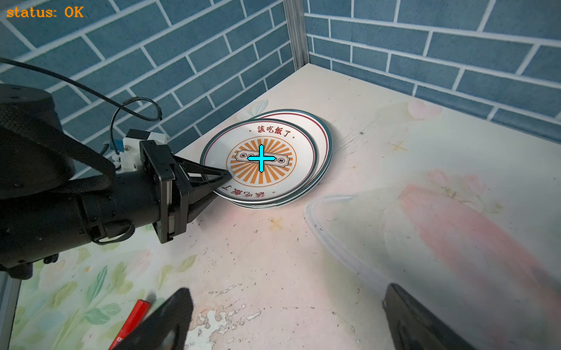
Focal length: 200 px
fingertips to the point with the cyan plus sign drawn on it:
268 millimeters
